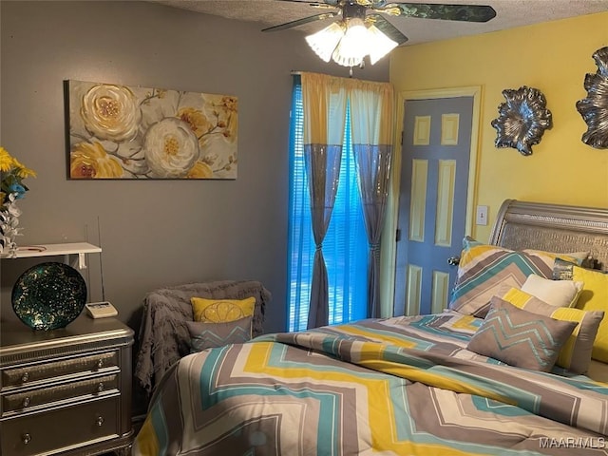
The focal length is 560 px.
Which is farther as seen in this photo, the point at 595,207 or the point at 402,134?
the point at 402,134

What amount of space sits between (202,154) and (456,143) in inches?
68.2

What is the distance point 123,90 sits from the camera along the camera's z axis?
305cm

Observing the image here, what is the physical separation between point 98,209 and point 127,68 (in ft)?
2.61

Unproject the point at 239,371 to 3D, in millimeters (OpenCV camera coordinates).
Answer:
(-251, 563, 2176)

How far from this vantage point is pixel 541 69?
131 inches

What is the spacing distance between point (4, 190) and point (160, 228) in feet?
3.01

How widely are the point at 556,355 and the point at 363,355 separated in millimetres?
796

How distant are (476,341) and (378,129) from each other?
2037mm

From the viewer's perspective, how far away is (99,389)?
2713mm

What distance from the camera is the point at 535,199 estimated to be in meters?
3.43

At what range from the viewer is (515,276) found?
2.93 meters

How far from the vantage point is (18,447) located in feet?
8.25

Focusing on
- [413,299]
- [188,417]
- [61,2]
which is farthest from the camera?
[413,299]

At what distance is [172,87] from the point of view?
325 cm

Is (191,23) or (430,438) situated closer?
(430,438)

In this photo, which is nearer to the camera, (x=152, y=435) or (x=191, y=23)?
(x=152, y=435)

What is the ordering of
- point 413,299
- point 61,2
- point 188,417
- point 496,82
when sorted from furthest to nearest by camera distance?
point 413,299, point 496,82, point 61,2, point 188,417

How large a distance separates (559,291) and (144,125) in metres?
2.33

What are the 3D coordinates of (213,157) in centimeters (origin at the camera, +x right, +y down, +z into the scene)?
(-56, -44, 343)

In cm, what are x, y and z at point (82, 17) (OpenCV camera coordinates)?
(-116, -110, 291)

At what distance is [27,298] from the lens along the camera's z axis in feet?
8.88

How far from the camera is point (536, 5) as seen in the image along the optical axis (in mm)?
2930
